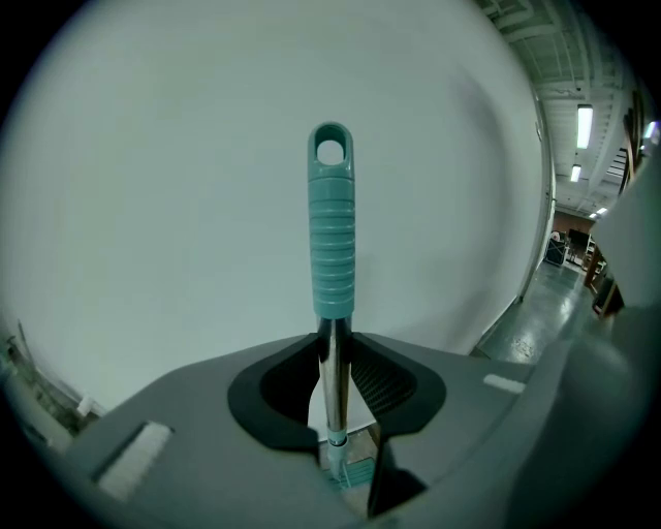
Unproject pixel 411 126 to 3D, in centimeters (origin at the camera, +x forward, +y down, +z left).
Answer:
(18.7, -20.9, -12.5)

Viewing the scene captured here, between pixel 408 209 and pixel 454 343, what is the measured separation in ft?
1.875

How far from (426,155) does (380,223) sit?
0.144 metres

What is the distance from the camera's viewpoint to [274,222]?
205mm

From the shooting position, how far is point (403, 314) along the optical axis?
28.5cm

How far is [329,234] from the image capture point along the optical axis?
8.1cm

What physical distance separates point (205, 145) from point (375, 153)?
25.7cm

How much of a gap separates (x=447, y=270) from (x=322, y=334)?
0.320 metres

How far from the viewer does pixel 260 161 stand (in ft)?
0.617

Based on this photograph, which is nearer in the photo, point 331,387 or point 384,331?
point 331,387

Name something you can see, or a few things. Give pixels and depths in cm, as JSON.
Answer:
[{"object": "mop", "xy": [332, 223], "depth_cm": 7.9}]

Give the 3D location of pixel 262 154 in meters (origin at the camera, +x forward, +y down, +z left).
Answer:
(0.187, -0.147, 0.100)

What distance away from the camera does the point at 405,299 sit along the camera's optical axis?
0.881 ft

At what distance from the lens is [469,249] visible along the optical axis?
296 millimetres

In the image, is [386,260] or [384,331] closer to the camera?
[386,260]

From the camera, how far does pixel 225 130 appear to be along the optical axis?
16.7 cm

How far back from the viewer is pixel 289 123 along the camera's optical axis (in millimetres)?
183

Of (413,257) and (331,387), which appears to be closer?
(331,387)
